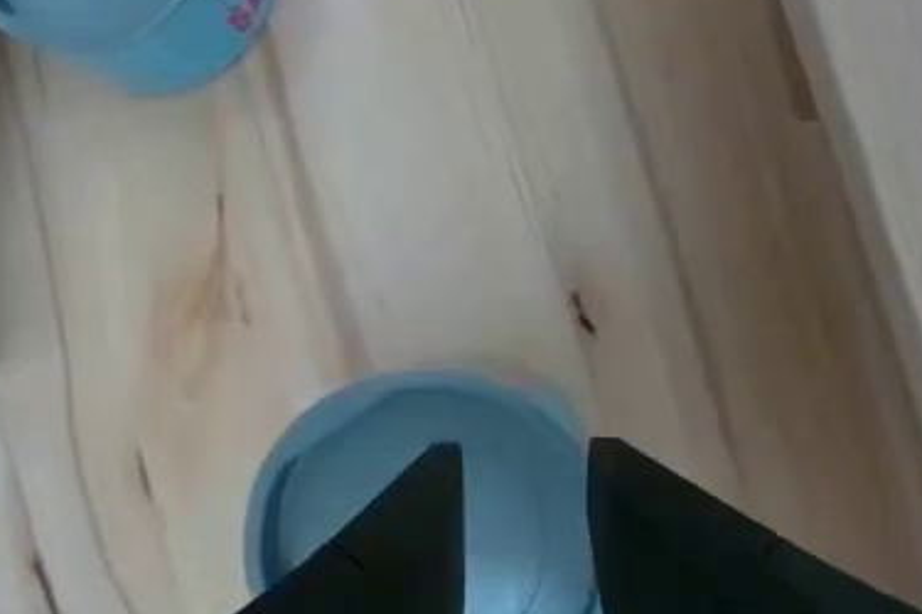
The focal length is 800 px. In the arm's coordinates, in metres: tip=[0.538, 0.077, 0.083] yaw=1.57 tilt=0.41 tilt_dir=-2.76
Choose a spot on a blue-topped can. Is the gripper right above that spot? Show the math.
Blue-topped can: pixel (372, 433)
Where the gripper would land: (537, 451)
Offset right in the picture ≈ -0.029 m
Offset up in the picture ≈ 0.003 m
Picture right, in the arm's axes = (cos(yaw), sin(yaw)) = (cos(1.57), sin(1.57)) = (0.001, 1.000)
Picture up, in the arm's axes = (-sin(yaw), cos(yaw)) = (-1.000, 0.001)
Move = offset right × picture right + offset up × picture up = -0.029 × (0.001, 1.000) + 0.003 × (-1.000, 0.001) = (-0.003, -0.029) m
Goal = tip + move = (0.538, 0.077) + (-0.003, -0.029) = (0.535, 0.048) m
Distance to move = √((-0.003)² + (-0.029)²) = 0.029 m
Lined up (within 0.02 m)? 0.029 ≥ 0.02, so no
